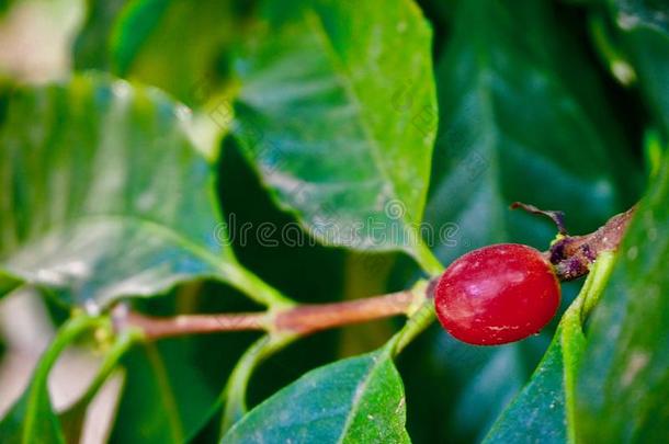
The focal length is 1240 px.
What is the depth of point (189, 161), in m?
0.181
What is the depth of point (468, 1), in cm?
18.3
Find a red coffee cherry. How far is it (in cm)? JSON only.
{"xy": [497, 295], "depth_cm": 13.5}
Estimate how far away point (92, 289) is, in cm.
18.0
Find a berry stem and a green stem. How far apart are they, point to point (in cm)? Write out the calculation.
Berry stem: at (376, 306), depth: about 15.6 cm
Green stem: at (245, 376), depth: about 16.2 cm
Difference in the image plane: about 2.0 cm
Depth difference = 16.2 - 15.6 = 0.6 cm
Distance = sqrt(difference in the image plane^2 + depth difference^2) = sqrt(2.0^2 + 0.6^2) = 2.1 cm
